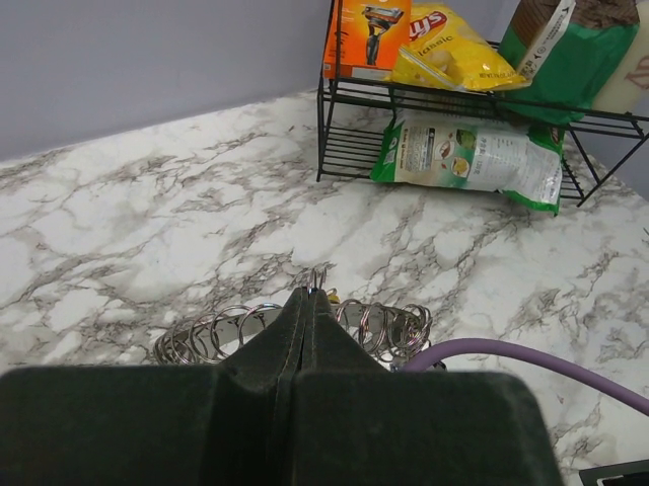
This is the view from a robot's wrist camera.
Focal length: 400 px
(1) Quick sanity check: the spot at pixel [145, 137] more than 1 metre out from the camera?
Solution: No
(2) Quick one: depth of the spot at pixel [418, 212]? Reply in plain English.
Solution: It's 0.574 metres away.
(3) Between the spot at pixel [193, 443] and the spot at pixel [174, 25], how far is it? Reply in plain English.
Solution: roughly 0.594 metres
(4) In terms of distance to the camera, which is greater: the spot at pixel [187, 304] or the spot at pixel [618, 280]? Reply in plain English.
Solution: The spot at pixel [618, 280] is farther.
(5) What's the depth of the spot at pixel [174, 25] in this frame? Reply in plain English.
Solution: It's about 0.508 metres away.
(6) which is deeper the spot at pixel [193, 443] or the spot at pixel [369, 285]
Reply in plain English.
Solution: That would be the spot at pixel [369, 285].
